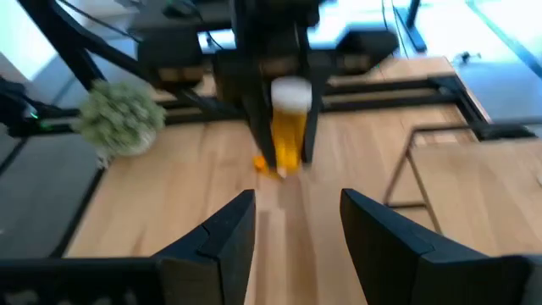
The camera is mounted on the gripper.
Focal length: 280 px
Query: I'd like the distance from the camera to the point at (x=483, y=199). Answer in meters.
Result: ~0.277 m
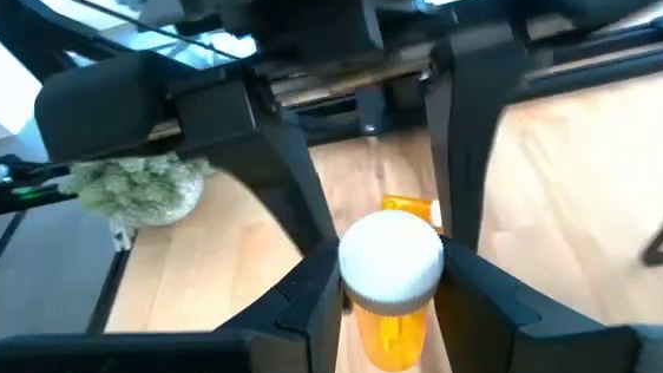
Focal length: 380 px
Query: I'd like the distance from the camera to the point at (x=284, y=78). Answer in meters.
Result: ~0.125 m
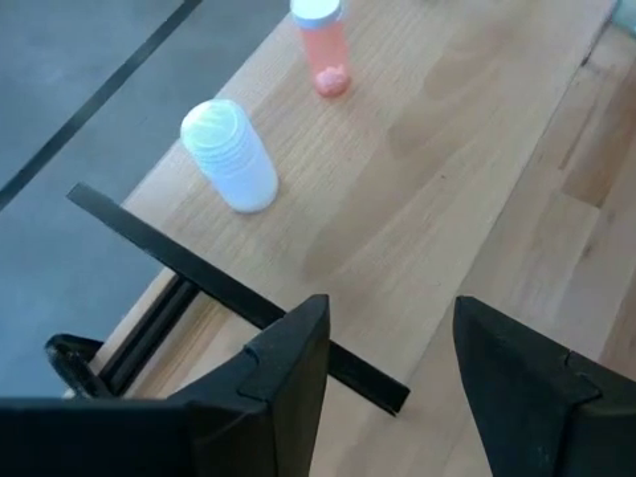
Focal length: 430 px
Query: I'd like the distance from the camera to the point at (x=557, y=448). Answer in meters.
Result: ~0.060 m
